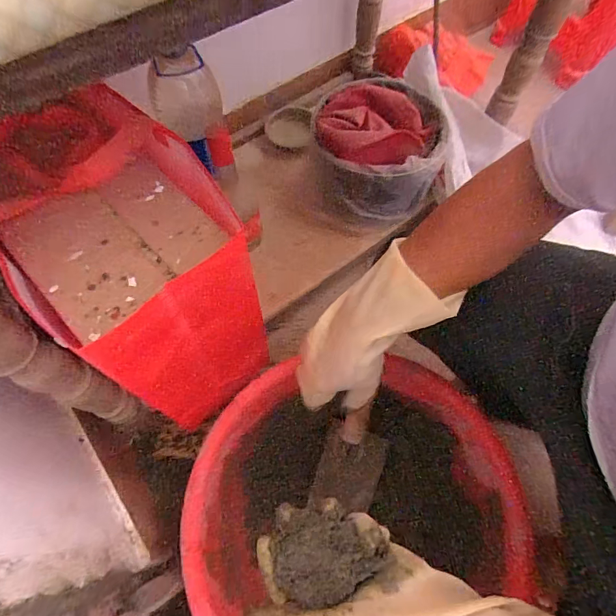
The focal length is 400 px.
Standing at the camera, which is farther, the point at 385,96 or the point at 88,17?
the point at 385,96

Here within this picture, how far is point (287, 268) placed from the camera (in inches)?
29.43

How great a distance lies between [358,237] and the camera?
0.758 meters

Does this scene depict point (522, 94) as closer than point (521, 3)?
Yes

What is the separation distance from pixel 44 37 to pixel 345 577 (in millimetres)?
391

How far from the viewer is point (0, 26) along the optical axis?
170mm

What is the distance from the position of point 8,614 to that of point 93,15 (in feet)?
1.197

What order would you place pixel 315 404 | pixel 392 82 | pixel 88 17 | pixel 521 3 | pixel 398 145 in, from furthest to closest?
pixel 521 3
pixel 392 82
pixel 398 145
pixel 315 404
pixel 88 17

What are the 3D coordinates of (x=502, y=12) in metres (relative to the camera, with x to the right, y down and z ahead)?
(0.564, -0.858, 1.149)

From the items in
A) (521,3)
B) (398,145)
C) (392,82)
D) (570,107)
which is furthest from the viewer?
(521,3)

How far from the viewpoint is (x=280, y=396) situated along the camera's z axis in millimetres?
596

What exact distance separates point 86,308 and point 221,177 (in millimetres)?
427

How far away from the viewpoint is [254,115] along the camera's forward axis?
88.5 cm

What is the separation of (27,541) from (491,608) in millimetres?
374

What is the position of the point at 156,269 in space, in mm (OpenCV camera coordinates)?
(-136, -34, 356)

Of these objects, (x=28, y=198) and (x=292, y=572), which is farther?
(x=28, y=198)

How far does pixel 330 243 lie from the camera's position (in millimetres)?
759

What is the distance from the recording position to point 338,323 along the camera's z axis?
412 mm

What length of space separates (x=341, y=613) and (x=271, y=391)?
31.7cm

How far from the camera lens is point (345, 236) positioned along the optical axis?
2.492ft

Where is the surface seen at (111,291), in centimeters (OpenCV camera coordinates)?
(-17.1, -1.4, 34.5)

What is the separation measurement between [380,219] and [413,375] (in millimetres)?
297

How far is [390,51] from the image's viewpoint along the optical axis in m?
0.999
